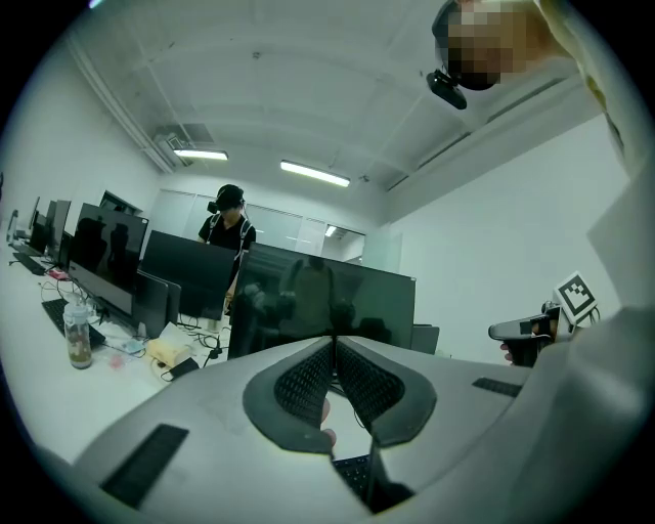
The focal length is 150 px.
Operator: So how far away from us is the spot at (392, 325) in this picture, in meters? Just the number.
Robot: 0.49
Operator: Where along the depth axis is the spot at (299, 128), counting from the camera, in meters? Just the number.
Robot: 2.05
Operator: Could you tell me how far apart the person at (227, 221) and the spot at (333, 125) really are, in meters? Just the number.
Robot: 2.32
